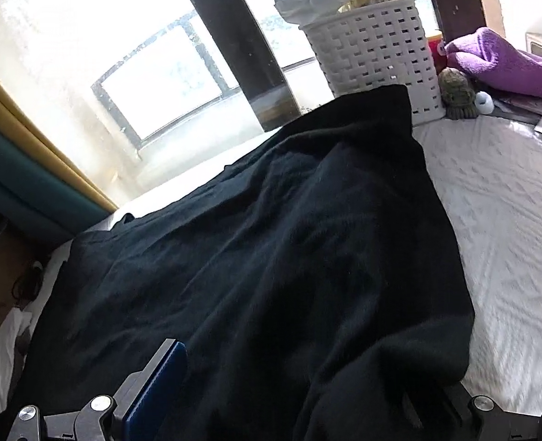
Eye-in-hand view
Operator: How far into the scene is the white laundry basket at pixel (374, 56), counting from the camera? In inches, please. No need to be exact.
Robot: In camera coordinates, the white laundry basket at pixel (374, 56) has a depth of 8 in.
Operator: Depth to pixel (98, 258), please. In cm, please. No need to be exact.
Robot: Pixel (98, 258) is at a depth of 26 cm.
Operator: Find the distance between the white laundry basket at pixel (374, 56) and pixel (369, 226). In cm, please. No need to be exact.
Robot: The segment joining the white laundry basket at pixel (374, 56) and pixel (369, 226) has a length of 16 cm.
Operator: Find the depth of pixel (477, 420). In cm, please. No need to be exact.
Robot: The z-distance from the camera to pixel (477, 420) is 5 cm.
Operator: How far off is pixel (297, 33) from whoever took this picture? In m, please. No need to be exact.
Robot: The z-distance from the camera to pixel (297, 33) is 0.34 m.
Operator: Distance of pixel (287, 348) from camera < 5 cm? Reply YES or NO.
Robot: NO
